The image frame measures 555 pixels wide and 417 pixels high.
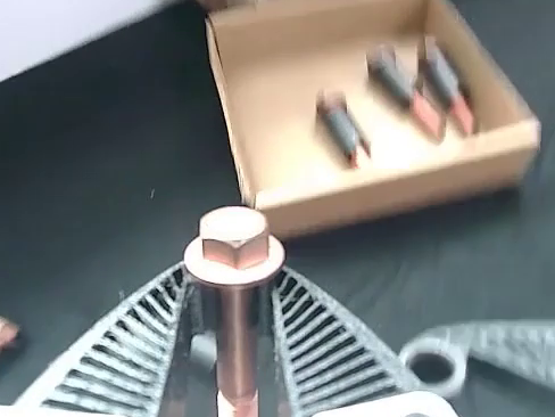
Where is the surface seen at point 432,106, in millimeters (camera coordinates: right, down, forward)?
(98, -64, 325)

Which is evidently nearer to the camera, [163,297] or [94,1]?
[163,297]

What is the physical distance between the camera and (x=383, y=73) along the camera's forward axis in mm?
340

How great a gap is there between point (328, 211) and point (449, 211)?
0.078 meters

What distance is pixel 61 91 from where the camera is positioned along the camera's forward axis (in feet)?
1.141

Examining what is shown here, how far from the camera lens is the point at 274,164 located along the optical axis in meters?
0.311

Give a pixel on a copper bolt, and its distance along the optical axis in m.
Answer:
(233,246), 0.108 m

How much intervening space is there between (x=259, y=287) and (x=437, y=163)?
18.8 centimetres

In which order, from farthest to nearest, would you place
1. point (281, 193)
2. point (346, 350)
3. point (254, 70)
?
point (254, 70) > point (281, 193) > point (346, 350)

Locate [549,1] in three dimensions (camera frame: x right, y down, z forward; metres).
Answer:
(0.219, -0.166, 0.410)

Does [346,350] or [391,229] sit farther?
[391,229]

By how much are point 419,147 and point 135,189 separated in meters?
0.174

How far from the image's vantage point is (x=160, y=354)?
0.093 meters

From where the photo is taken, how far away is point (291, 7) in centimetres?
33.6

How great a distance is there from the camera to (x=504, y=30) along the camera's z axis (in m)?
0.390

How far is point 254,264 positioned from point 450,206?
0.729 ft

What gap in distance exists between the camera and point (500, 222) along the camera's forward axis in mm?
301

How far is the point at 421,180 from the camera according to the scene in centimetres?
28.0
